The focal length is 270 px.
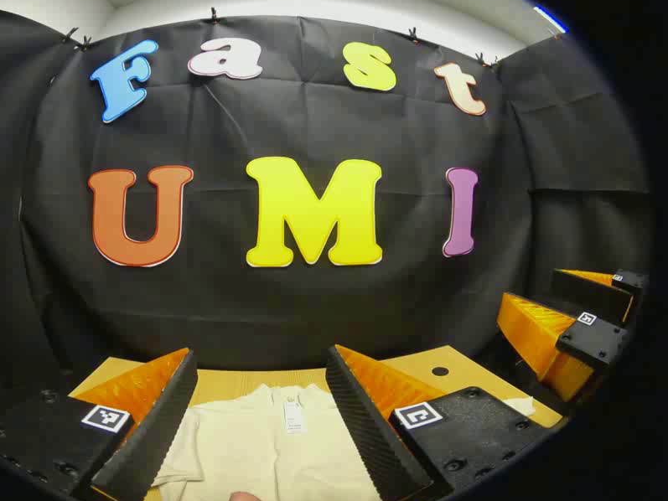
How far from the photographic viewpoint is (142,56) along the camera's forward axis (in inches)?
17.92

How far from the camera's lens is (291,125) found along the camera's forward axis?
1.964ft

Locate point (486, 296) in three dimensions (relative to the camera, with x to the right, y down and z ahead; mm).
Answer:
(547, 179, 823)

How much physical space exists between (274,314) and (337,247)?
0.801 ft

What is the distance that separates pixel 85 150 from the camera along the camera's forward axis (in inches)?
17.97

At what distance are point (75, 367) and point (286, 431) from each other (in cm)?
77.0

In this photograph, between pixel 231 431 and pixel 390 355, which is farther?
pixel 390 355

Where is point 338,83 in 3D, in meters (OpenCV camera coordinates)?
(0.046, -0.535, 0.632)

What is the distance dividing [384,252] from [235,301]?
39.8cm

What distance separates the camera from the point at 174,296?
0.573 m

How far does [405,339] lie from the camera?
2.472ft

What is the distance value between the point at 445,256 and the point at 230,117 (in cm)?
72.8

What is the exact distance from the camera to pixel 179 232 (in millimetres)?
563

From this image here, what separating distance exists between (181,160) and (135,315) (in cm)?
48.8

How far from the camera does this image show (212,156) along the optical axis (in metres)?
0.563

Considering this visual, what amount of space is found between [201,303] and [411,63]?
1.091m

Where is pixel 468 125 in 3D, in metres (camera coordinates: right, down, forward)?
(0.500, -0.464, 0.751)

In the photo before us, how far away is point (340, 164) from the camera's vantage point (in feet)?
2.069

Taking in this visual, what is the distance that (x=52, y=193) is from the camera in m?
0.409

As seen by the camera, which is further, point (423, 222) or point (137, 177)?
point (423, 222)
